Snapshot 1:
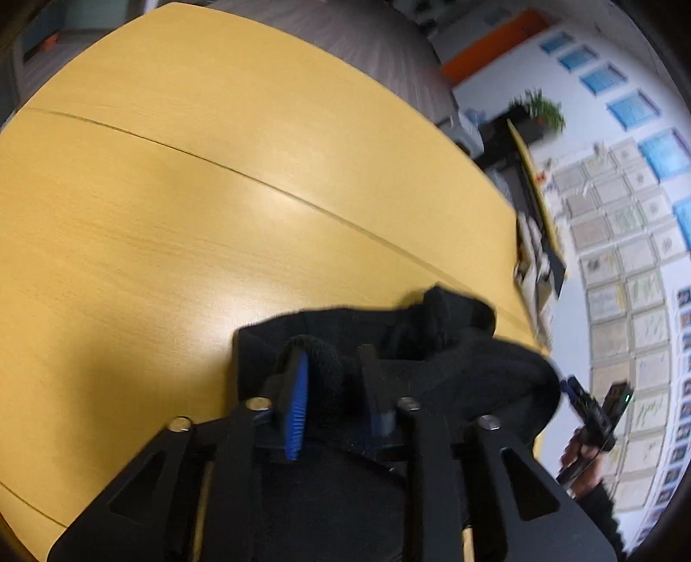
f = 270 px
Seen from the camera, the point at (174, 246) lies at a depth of 207 millimeters.
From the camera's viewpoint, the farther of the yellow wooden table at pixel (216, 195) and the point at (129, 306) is the yellow wooden table at pixel (216, 195).
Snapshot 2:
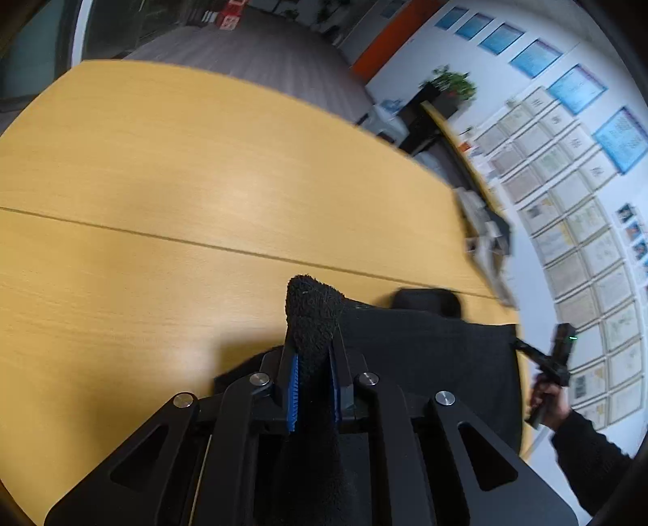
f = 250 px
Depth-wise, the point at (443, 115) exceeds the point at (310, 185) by 1658 millimeters.
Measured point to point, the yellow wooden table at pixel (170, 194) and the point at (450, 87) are 2720 millimeters apart.
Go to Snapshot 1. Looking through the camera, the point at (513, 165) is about 1711 millimeters away.
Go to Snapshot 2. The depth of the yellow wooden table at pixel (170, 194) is 235 millimeters.
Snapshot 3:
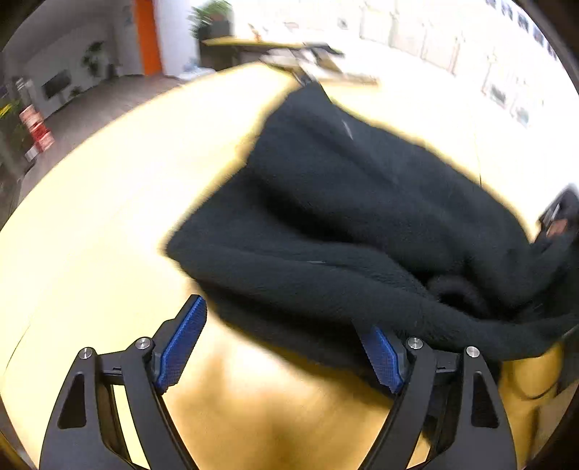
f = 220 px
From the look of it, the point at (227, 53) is 1687 millimeters from the camera.
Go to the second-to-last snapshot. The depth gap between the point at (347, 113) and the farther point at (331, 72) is 574 millimeters.
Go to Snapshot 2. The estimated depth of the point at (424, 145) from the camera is 2223 millimeters.
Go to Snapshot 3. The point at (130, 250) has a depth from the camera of 148 millimeters.
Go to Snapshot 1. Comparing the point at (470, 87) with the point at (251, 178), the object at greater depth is the point at (470, 87).
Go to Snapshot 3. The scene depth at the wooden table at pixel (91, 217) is 165 millimeters.
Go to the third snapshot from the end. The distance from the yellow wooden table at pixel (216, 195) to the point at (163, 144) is 94 millimeters.
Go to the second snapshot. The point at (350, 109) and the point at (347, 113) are 206 millimeters apart.
